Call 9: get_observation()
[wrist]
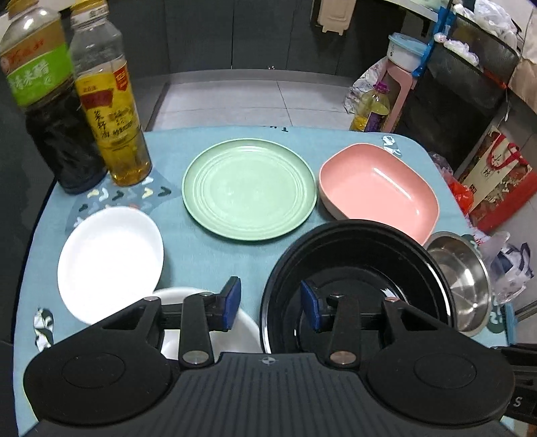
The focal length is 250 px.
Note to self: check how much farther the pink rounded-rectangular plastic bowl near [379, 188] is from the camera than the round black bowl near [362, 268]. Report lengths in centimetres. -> approx. 6.9 centimeters
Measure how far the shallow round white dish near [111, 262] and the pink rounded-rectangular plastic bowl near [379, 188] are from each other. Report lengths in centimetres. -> approx. 31.7 centimeters
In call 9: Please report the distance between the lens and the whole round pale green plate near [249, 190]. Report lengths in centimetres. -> approx. 27.9 centimeters
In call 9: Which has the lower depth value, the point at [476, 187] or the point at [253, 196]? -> the point at [253, 196]
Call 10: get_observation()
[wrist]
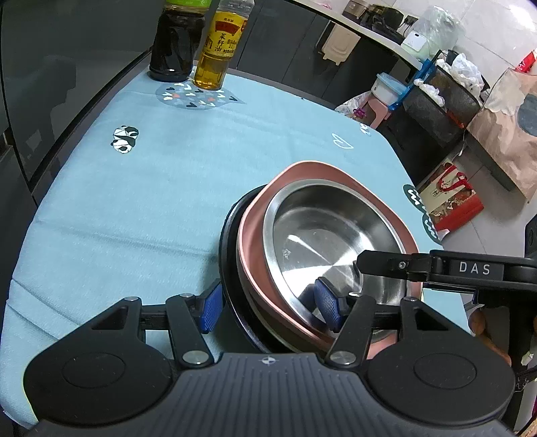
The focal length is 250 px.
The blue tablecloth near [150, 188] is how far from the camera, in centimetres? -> approx. 23.4 centimeters
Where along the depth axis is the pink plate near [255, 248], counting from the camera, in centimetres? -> approx. 15.0 centimeters
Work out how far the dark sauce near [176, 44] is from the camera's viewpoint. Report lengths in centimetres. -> approx. 31.2 centimeters
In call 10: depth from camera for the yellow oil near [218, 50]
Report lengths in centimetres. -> approx. 33.3 centimeters
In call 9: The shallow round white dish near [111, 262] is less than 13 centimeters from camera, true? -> no
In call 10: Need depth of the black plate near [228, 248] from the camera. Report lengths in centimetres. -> approx. 15.6 centimeters
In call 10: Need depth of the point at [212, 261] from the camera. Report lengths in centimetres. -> approx. 21.6 centimeters
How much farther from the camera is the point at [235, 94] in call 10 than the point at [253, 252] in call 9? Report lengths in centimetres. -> 17.4 centimeters
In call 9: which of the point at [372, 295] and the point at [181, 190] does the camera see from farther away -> the point at [181, 190]
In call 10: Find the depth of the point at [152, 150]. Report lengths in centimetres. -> approx. 26.2 centimeters
